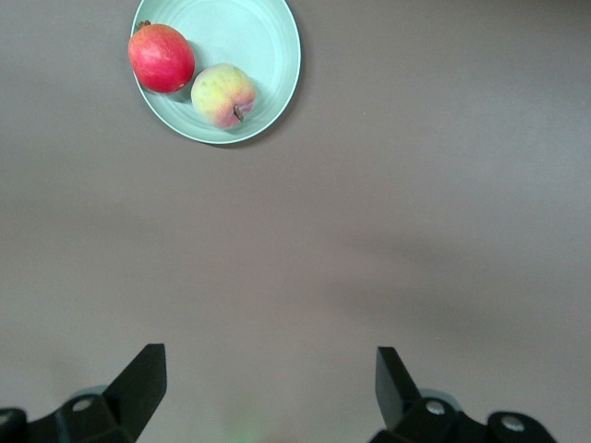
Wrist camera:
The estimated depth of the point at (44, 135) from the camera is 52.4 cm.
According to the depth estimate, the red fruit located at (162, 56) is 43.2 cm from the camera.
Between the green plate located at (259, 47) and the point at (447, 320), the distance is 50.1 cm.
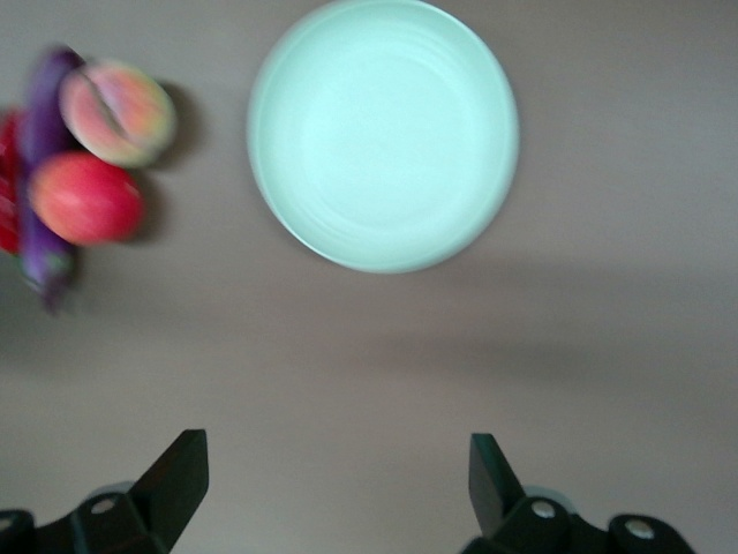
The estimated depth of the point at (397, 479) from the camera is 47.6 cm.
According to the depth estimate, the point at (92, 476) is 50.8 cm from the camera.
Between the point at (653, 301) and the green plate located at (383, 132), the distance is 29.7 cm.
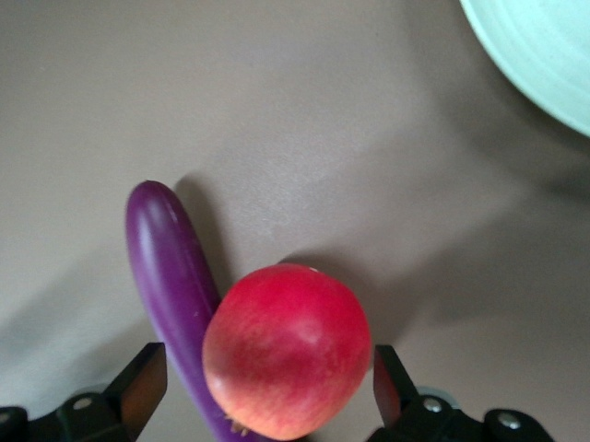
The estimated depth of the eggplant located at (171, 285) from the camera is 18.1 cm.
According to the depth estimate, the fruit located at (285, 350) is 14.4 cm from the camera.
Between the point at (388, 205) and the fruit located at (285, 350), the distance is 9.3 cm.
